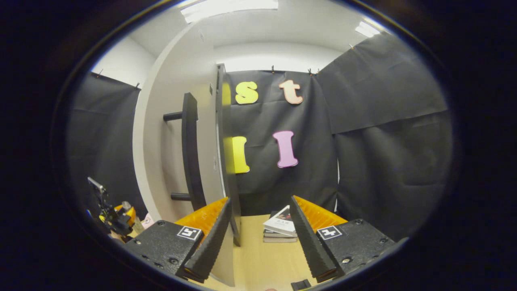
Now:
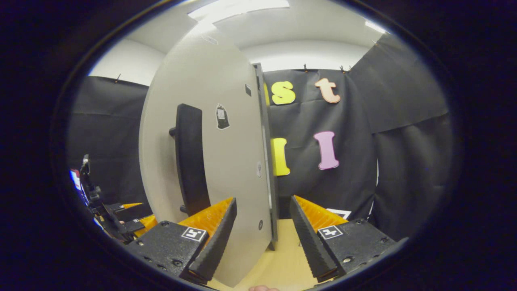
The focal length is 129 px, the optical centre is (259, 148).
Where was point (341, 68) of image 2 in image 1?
[309, 70]
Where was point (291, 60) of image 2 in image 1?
[257, 61]
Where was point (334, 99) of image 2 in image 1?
[296, 100]
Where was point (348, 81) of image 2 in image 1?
[314, 84]
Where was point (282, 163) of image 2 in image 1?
[242, 161]
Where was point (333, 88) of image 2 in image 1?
[296, 89]
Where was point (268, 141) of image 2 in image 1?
[221, 139]
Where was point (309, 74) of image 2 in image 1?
[275, 75]
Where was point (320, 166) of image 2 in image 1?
[279, 164]
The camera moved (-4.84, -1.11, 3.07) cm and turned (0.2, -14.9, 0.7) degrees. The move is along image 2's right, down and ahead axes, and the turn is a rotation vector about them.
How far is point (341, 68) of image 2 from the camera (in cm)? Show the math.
Match in image 1: (309, 70)
Lens distortion: too large to triangulate
Depth ≈ 81.6 cm
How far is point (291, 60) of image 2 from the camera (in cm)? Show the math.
Match in image 1: (257, 61)
Lens distortion: too large to triangulate
Depth ≈ 95.0 cm
